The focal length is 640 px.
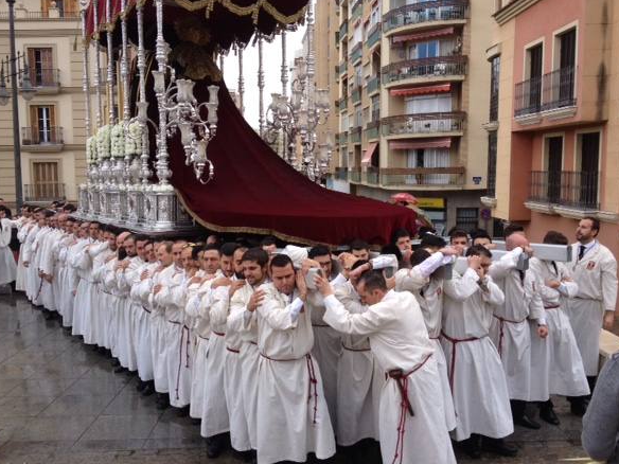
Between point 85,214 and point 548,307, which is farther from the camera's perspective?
point 85,214

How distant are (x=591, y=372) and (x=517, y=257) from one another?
239 cm

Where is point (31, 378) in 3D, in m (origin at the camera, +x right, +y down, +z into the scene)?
(-3.20, 1.69, 7.41)

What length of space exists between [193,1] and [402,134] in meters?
22.2

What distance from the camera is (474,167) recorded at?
28777 millimetres

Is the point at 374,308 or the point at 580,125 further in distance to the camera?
the point at 580,125

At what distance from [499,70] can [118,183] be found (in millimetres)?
14240

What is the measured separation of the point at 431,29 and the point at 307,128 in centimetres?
2045

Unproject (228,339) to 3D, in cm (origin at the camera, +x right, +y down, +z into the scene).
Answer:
(-65, 86, 516)

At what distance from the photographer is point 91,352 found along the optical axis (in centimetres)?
853

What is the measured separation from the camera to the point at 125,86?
9.64 m

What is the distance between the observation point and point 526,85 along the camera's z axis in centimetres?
1746

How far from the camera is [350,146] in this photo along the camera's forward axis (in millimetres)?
41920

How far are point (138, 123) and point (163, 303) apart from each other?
342cm

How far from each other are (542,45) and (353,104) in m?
24.7

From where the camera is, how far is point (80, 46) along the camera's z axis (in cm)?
2726

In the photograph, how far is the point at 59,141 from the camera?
28.3m

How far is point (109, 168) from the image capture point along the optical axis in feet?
32.5

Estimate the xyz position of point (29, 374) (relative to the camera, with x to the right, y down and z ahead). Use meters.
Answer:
(-3.29, 1.68, 7.57)

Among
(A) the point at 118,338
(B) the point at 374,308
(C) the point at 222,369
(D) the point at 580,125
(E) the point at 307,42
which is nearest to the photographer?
(B) the point at 374,308

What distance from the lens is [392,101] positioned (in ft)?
100

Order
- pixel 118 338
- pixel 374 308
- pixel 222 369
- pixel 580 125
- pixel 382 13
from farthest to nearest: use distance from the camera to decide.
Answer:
pixel 382 13, pixel 580 125, pixel 118 338, pixel 222 369, pixel 374 308

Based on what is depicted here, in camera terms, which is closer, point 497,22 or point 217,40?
point 217,40
